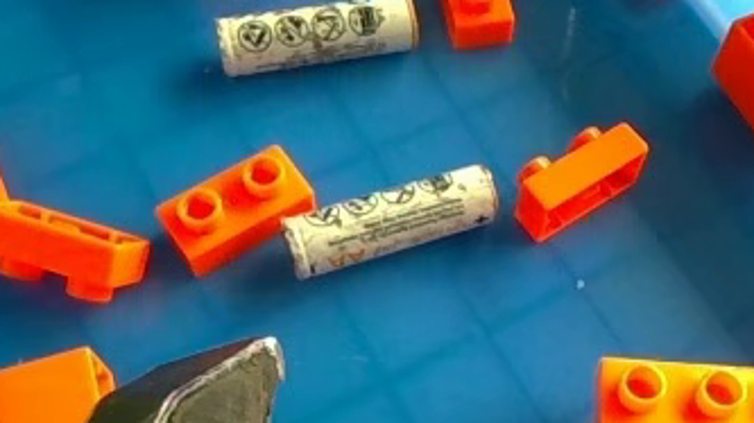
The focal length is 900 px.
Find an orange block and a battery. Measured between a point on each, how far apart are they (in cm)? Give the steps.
Orange block: at (598, 166), depth ≈ 19.8 cm
Battery: at (399, 218), depth ≈ 18.9 cm
Gap across the image ≈ 4.5 cm
Depth gap = 19.8 − 18.9 = 0.9 cm
Distance = √(gap across the image² + depth gap²) = √(4.5² + 0.9²) = 4.6 cm
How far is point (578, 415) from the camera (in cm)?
18.5
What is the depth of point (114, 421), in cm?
7.3
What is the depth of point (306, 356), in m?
0.184
